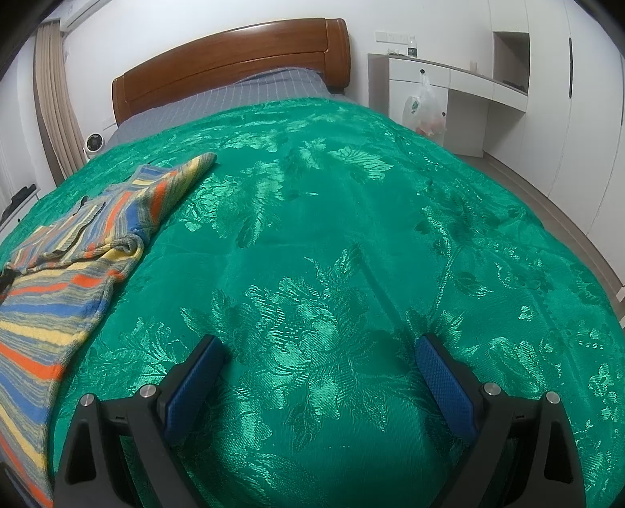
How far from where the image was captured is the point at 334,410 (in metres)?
0.08

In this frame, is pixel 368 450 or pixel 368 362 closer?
pixel 368 450

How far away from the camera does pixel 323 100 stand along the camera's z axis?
2.436 feet

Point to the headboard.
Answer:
[234, 60]

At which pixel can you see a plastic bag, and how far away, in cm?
(425, 109), 116.8 cm

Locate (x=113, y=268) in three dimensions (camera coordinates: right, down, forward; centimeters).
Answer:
(-14.3, 0.8, 13.4)

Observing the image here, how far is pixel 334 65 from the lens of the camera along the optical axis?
1286mm

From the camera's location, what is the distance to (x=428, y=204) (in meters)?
0.16

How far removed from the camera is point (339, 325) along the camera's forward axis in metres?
0.10

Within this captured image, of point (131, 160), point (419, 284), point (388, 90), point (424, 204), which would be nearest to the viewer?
point (419, 284)

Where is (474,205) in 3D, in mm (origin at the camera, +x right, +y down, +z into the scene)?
(121, -38, 153)

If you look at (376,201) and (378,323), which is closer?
(378,323)

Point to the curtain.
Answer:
[53,97]

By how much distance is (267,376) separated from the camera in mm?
89

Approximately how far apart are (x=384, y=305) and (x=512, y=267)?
85mm

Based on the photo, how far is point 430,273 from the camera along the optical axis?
116 mm

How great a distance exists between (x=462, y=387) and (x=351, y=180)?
0.570 feet

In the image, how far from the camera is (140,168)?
284mm

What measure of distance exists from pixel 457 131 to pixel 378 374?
91.84 inches

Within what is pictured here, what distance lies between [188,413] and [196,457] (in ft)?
0.08
